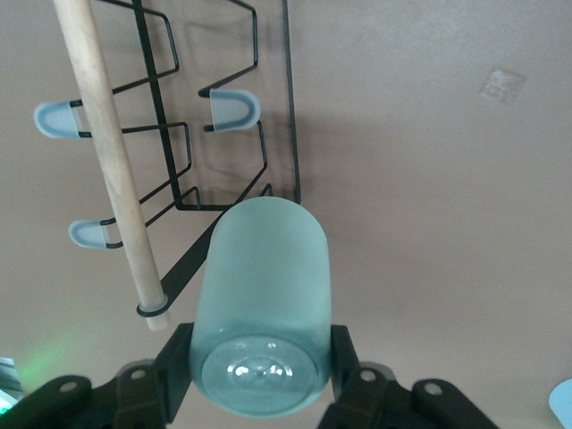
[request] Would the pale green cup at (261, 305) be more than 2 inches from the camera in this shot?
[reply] yes
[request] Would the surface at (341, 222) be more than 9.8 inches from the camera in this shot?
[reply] yes
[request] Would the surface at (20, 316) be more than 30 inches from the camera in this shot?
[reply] no
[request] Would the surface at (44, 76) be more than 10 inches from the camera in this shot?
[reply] yes
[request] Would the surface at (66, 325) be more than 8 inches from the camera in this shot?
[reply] yes
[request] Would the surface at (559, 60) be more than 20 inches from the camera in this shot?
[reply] no
